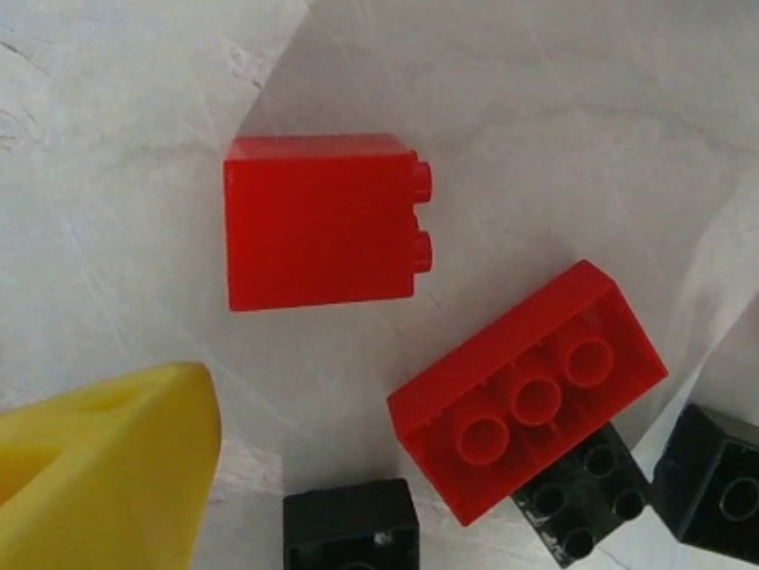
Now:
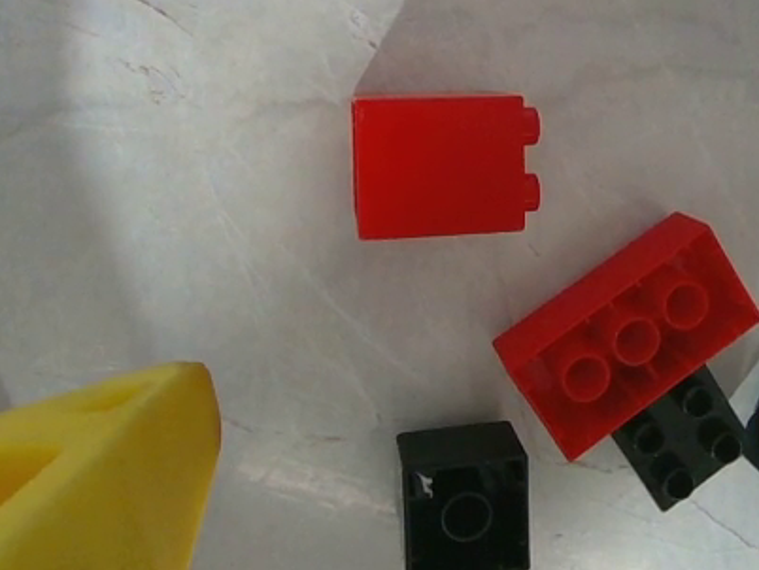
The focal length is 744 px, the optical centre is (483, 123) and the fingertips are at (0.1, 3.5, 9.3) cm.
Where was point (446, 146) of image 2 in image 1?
[327, 209]
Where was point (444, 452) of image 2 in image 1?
[331, 522]
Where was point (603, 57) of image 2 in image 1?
[510, 96]
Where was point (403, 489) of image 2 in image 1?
[284, 558]
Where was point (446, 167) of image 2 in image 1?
[327, 231]
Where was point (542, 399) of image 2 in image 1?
[436, 464]
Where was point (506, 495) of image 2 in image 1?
[397, 564]
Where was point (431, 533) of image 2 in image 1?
out of view
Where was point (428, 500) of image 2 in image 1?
[316, 569]
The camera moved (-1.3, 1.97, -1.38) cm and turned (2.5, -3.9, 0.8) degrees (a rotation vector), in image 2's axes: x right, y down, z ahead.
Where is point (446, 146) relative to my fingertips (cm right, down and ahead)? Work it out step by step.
Same point in image 1: (327, 209)
Lens distortion: small
Without the rotation = (327, 209) rotated by (-2.5, 3.9, -0.8) degrees = (380, 243)
Shift in y = 243 - 146 = 97 px
Pixels from centre = 243 - 123 = 120 px
Depth = (focal length * move down - pixels from centre * move ahead) / shift = (744 * 1.97 - 120 * (-1.38)) / 97 = (1465.68 - (-165.6)) / 97 = 1631.28 / 97 = 16.8 cm
Right of the camera = (x - centre x) * depth / focal length = (446 - 483) * 16.8 / 744 = -0.8 cm
Down from the camera = (y - centre y) * depth / focal length = (146 - 123) * 16.8 / 744 = 0.5 cm
From the fingertips = (right, down, depth) - fingertips = (-0.8, 0.5, 16.8) - (0.1, 3.5, 9.3) = (-0.9, -3.0, 7.5) cm
Between the fingers? no
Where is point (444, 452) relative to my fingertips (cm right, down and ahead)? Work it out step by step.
Same point in image 1: (331, 522)
Lens distortion: small
Without the rotation = (331, 522) rotated by (-2.5, 3.9, -0.8) degrees = (386, 562)
Shift in y = 562 - 452 = 110 px
Pixels from centre = 562 - 123 = 439 px
Depth = (focal length * move down - pixels from centre * move ahead) / shift = (744 * 1.97 - 439 * (-1.38)) / 110 = (1465.68 - (-605.82)) / 110 = 2071.5 / 110 = 18.8 cm
Right of the camera = (x - centre x) * depth / focal length = (444 - 483) * 18.8 / 744 = -1.0 cm
Down from the camera = (y - centre y) * depth / focal length = (452 - 123) * 18.8 / 744 = 8.3 cm
From the fingertips = (right, down, depth) - fingertips = (-1.0, 8.3, 18.8) - (0.1, 3.5, 9.3) = (-1.1, 4.8, 9.5) cm
Between the fingers? no
